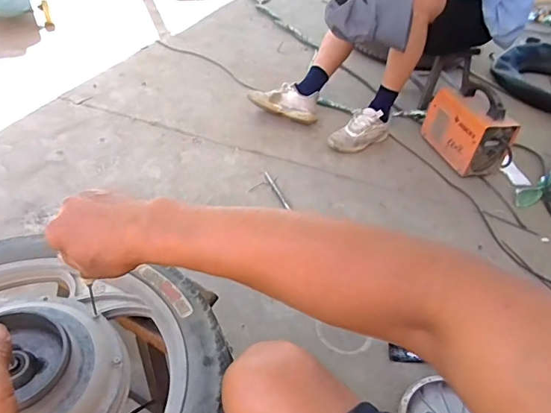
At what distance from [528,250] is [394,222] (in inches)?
13.42

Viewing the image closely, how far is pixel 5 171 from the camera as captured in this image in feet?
3.84

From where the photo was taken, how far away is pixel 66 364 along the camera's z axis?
44.0 centimetres

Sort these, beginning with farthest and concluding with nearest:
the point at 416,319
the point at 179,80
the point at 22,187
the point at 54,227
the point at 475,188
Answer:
the point at 179,80 → the point at 475,188 → the point at 22,187 → the point at 54,227 → the point at 416,319

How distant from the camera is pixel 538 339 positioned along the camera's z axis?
23.7 cm

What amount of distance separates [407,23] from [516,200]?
60.7cm

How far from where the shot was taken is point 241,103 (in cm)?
159.1

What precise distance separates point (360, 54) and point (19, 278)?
1.56m

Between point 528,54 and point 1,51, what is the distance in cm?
207.5

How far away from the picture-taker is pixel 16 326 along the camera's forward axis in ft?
1.55

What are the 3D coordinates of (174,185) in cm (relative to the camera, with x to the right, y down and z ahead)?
(-28.6, -5.6, 121.7)

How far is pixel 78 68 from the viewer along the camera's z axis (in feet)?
5.53

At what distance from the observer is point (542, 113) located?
1.65 metres

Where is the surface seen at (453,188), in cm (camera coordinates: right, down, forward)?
(53.2, -5.2, 133.4)

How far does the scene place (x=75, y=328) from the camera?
0.48 m

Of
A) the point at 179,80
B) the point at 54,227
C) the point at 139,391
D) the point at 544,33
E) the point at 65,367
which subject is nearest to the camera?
the point at 54,227

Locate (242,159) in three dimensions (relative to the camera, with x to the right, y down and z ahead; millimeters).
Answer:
(-105, -143, 1364)

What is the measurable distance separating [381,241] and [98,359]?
345 mm

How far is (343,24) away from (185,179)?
59.8cm

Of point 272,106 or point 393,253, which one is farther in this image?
point 272,106

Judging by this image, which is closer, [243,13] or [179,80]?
[179,80]

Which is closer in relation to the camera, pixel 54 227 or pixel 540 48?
pixel 54 227

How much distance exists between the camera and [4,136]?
4.207ft
